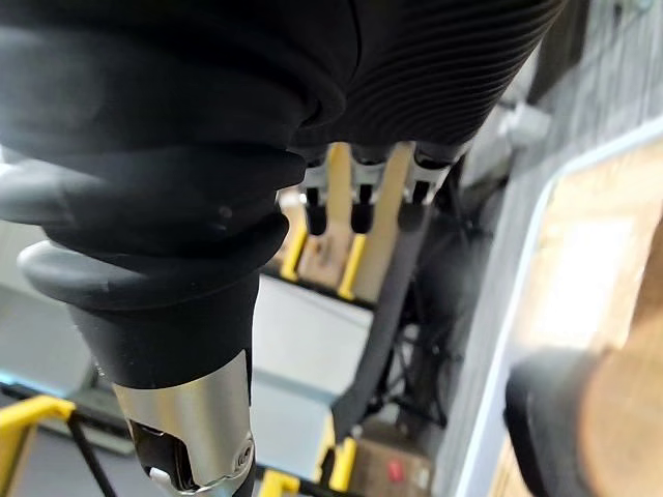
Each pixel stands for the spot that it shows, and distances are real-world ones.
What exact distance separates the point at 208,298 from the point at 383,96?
5.7cm

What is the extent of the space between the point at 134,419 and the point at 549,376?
1.089 feet

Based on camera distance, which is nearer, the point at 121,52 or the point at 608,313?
the point at 121,52

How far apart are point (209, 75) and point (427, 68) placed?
0.042 m

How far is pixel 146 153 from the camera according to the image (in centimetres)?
4.4

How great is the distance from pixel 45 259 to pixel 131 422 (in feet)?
0.158

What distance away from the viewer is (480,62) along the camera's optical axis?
6.1 centimetres

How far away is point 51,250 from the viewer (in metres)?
0.053

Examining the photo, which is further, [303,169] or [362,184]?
[362,184]

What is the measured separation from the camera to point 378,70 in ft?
0.200

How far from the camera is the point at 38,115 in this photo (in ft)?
0.129

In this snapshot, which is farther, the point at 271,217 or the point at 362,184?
the point at 362,184

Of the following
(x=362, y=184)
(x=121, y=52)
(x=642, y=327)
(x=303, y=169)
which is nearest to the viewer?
(x=121, y=52)

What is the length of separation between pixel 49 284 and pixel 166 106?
1.46 inches

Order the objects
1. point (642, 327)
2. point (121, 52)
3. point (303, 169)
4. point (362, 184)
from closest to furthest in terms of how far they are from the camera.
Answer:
point (121, 52) → point (303, 169) → point (362, 184) → point (642, 327)

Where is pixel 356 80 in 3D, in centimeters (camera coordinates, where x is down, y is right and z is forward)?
(-3.7, 0.6, 6.2)

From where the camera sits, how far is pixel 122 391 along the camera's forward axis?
70 mm

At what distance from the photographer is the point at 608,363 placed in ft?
0.765

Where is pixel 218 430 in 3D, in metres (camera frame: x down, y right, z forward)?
(0.044, -0.028, 0.083)

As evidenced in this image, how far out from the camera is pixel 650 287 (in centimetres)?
21.6

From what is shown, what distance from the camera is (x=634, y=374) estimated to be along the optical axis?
213 millimetres

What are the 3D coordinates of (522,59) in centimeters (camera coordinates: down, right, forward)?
(-4.1, 3.9, 6.2)
